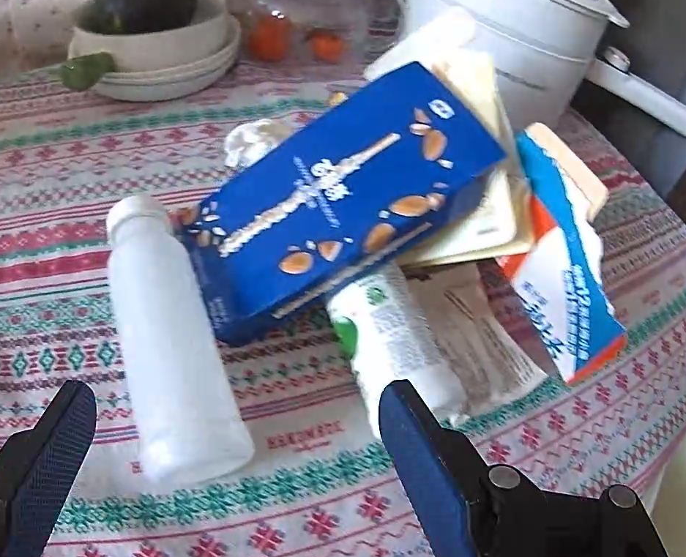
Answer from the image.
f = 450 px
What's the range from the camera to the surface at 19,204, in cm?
approximately 26.7 cm
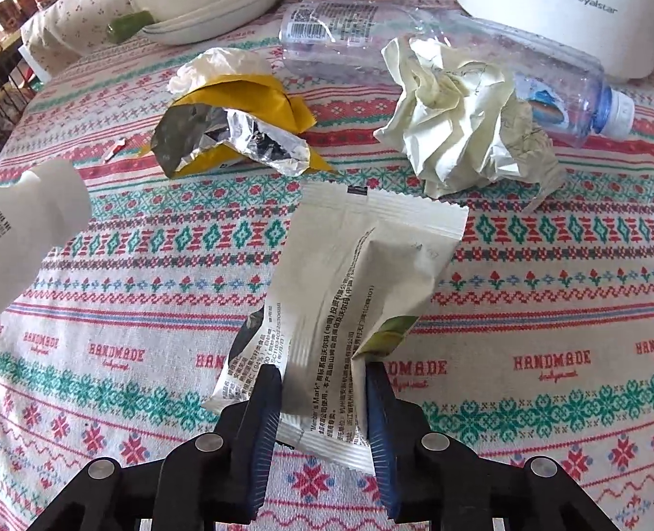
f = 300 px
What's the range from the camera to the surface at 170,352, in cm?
approximately 13.5 cm
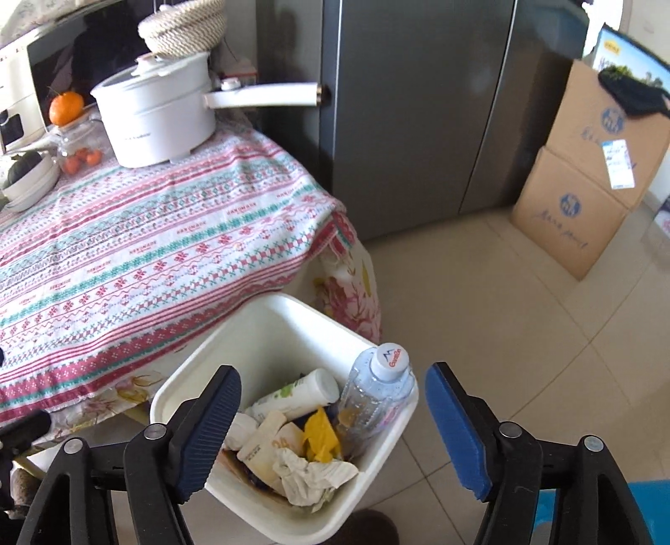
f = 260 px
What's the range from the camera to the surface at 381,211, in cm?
approximately 70.5 cm
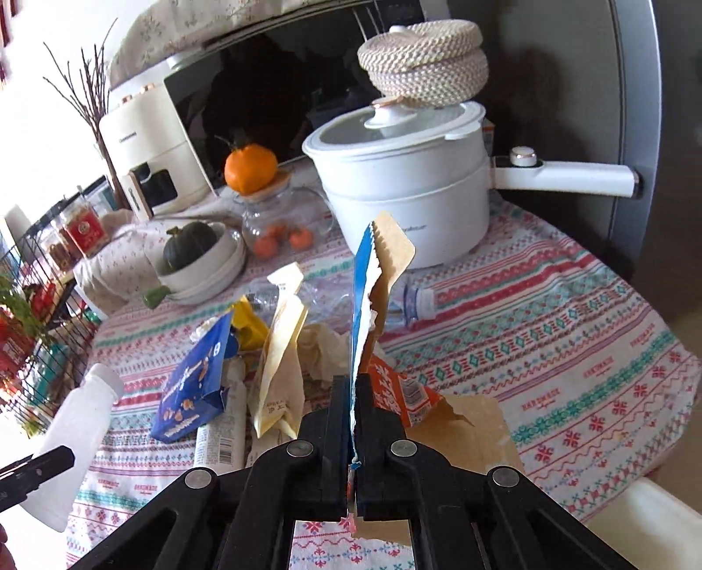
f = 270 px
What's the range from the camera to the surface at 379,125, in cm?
approximately 33.4 cm
